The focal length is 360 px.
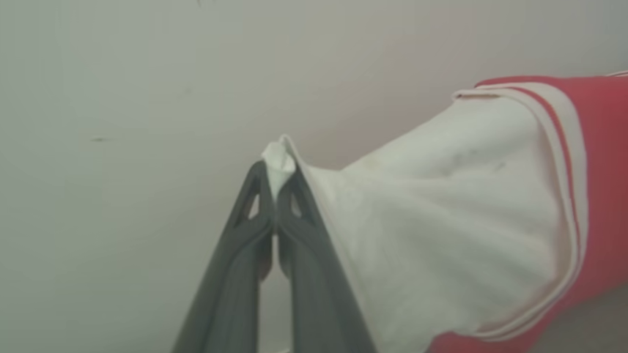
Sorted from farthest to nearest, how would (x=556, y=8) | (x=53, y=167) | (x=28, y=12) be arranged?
(x=556, y=8) → (x=53, y=167) → (x=28, y=12)

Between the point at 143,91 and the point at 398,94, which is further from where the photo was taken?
the point at 398,94

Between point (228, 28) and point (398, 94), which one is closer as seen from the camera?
point (228, 28)

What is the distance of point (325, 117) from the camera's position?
0.322 m

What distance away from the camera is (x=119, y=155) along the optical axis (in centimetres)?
28.9

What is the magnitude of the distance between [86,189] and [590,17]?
496 millimetres

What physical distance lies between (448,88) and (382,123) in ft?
0.233

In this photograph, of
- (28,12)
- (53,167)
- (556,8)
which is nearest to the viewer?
(28,12)

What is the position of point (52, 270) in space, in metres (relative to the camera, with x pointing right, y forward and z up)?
(-0.246, 0.323, -0.090)

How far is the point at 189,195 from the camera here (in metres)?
0.323

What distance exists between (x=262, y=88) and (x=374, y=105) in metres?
0.104

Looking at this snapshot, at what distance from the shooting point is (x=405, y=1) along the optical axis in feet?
0.955

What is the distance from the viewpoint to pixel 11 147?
0.860ft

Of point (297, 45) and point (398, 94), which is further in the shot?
point (398, 94)

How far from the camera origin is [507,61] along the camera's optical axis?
0.344m

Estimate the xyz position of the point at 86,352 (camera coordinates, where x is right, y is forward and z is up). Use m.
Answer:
(-0.244, 0.374, -0.189)

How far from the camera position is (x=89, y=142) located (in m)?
0.277

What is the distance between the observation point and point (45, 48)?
0.778 feet

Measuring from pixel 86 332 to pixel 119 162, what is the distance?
20.3cm

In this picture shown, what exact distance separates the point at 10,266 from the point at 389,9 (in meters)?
0.408

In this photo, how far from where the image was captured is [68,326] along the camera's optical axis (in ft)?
1.167

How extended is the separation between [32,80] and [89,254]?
16.5 cm

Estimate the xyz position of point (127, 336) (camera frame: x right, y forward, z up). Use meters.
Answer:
(-0.198, 0.375, -0.170)
